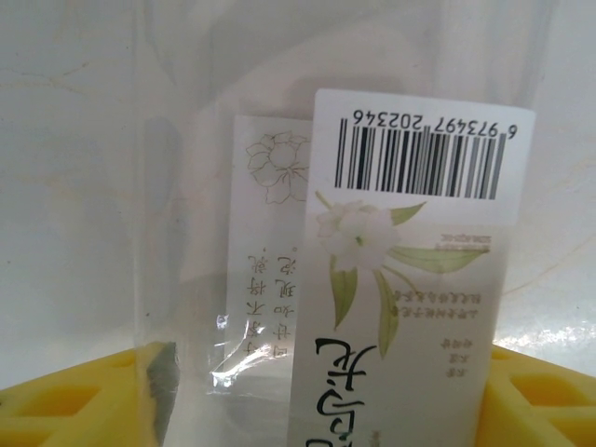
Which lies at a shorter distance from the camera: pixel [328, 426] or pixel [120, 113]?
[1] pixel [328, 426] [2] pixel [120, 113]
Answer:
[1]
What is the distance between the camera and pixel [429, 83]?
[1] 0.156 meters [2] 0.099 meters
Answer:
[2]
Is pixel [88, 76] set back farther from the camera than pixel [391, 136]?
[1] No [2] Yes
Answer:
[2]
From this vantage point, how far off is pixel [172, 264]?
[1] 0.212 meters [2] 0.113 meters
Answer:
[2]
